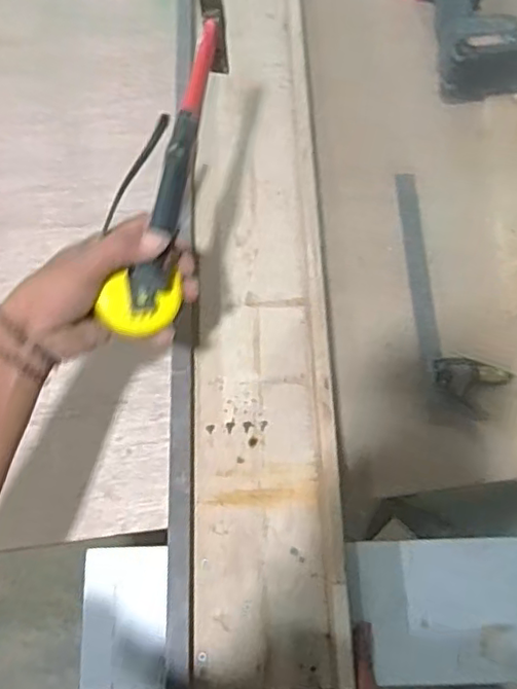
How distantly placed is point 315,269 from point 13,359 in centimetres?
32.4

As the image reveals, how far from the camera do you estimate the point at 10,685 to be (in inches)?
56.54

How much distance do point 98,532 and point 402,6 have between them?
0.832m

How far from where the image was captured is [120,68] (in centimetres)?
85.8

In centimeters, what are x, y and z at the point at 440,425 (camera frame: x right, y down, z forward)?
(20.6, 9.4, 71.5)

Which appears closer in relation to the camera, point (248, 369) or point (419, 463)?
point (248, 369)

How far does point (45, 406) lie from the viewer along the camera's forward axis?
26.98 inches

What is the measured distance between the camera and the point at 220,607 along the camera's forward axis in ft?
1.731

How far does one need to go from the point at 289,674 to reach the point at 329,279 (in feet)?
1.467

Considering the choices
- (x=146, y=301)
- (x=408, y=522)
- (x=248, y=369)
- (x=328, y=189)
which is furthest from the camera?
(x=408, y=522)

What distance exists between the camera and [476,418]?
28.27 inches

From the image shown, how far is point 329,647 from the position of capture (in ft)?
1.687

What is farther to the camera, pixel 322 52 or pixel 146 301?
pixel 322 52

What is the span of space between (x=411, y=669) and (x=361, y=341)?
0.352 metres

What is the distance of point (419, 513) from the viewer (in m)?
1.546

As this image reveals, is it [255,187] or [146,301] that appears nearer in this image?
[146,301]

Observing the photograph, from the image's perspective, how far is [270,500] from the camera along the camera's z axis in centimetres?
56.4

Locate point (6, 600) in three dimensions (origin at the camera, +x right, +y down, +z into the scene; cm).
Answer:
(-58.4, 59.3, 138.5)

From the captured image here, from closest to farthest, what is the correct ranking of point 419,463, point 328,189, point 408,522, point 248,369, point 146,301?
1. point 146,301
2. point 248,369
3. point 419,463
4. point 328,189
5. point 408,522

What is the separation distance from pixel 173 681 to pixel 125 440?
0.270 metres

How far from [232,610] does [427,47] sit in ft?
2.610

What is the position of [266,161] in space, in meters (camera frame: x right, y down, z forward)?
(0.008, -0.207, 0.723)

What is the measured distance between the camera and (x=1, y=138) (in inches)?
31.11
